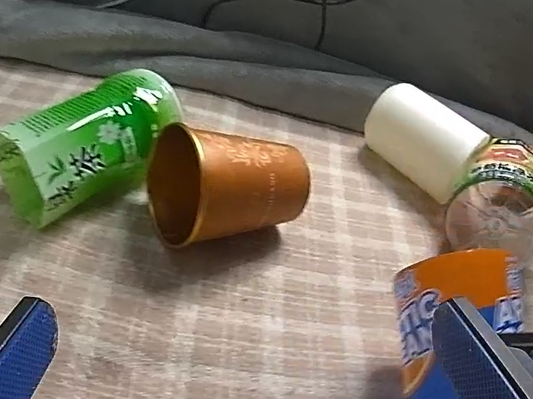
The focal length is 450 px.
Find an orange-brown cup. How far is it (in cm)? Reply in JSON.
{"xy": [225, 187], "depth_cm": 23.1}
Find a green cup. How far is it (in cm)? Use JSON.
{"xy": [79, 146], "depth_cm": 23.2}
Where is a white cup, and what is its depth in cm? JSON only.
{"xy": [422, 136], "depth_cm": 34.3}
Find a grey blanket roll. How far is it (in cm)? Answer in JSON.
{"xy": [254, 65], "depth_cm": 39.7}
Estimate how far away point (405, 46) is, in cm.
40.8
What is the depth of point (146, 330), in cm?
21.3
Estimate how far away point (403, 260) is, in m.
0.30
